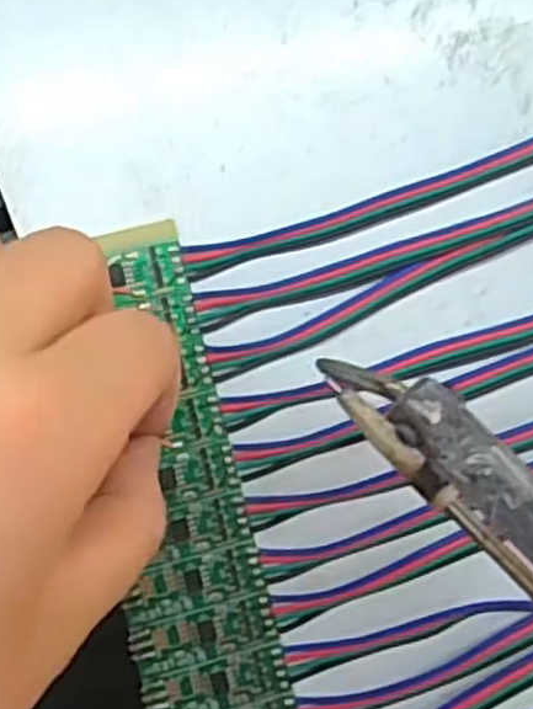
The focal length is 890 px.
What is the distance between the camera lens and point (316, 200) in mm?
213

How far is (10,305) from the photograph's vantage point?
144 millimetres

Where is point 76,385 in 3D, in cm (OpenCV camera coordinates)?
(-3.0, 0.5, 13.9)

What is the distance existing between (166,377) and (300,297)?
0.05 m

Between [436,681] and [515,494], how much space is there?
0.242ft

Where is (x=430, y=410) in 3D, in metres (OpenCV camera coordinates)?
(0.031, 0.010, 0.171)

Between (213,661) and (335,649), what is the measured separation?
2.9 centimetres

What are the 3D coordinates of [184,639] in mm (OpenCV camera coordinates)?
(-19, 65, 208)

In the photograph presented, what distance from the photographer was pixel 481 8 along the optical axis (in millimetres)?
218

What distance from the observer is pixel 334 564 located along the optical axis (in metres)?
0.21

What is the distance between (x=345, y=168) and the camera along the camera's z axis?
21.3 cm

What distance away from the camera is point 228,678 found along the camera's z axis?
0.21 m

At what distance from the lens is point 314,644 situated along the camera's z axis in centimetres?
21.4

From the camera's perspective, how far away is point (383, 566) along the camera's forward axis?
0.21 m

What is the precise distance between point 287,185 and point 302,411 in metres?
0.05

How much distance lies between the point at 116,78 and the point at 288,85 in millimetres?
41

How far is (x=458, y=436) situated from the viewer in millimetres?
169

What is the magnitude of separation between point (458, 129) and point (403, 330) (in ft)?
0.17
